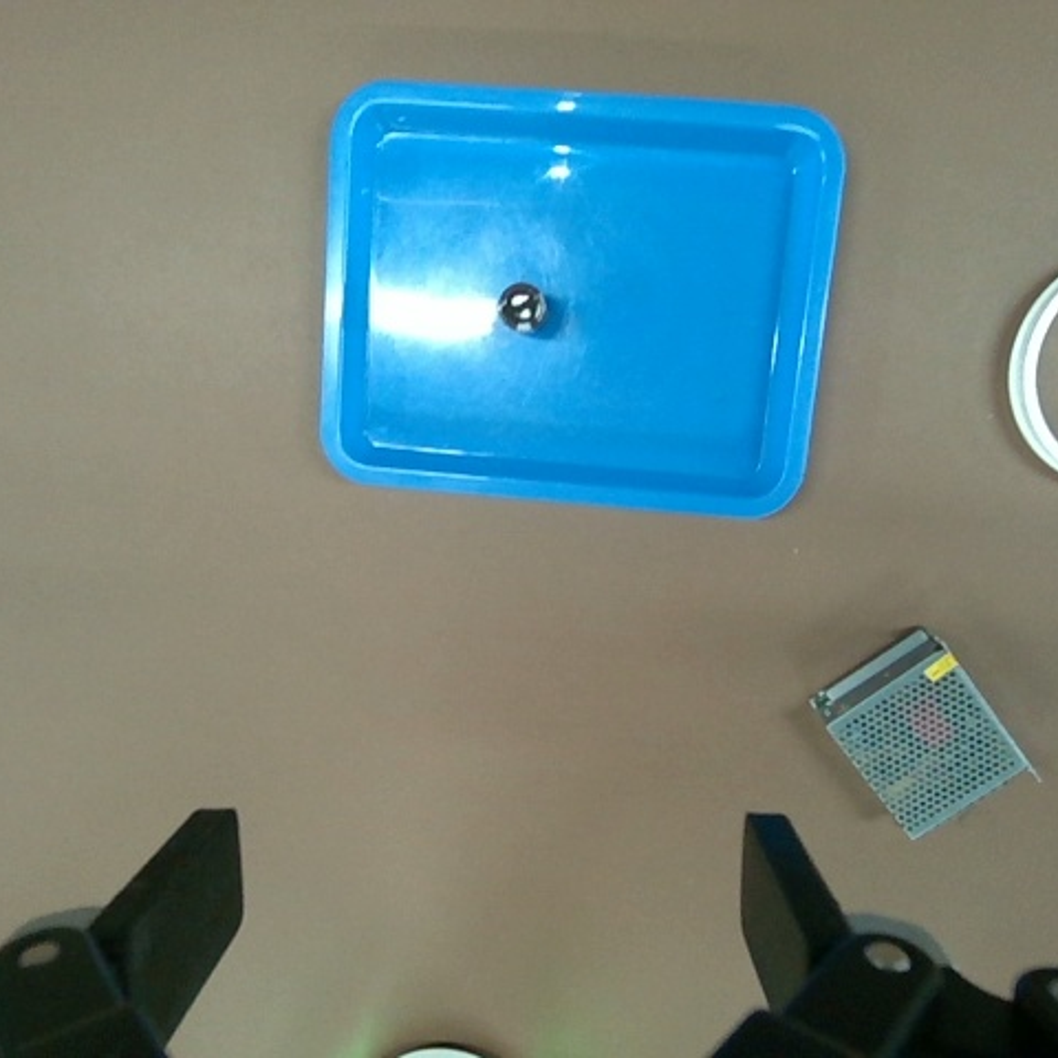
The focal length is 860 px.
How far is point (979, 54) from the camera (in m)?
0.55
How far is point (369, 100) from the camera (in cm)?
55.0
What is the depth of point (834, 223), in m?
0.55
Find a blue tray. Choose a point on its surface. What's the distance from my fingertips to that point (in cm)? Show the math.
Where the fingertips would meet: pixel (491, 861), depth ≈ 16.4 cm
Blue tray: pixel (666, 221), depth ≈ 57.9 cm
Forward = object depth − fingertip depth = 57.9 − 16.4 = 41.5 cm
Right of the fingertips ≈ 9.3 cm
Down from the fingertips ≈ -27.8 cm
Distance = √(forward² + right² + down²) = √(41.5² + 9.3² + (-27.8)²) = 50.8 cm
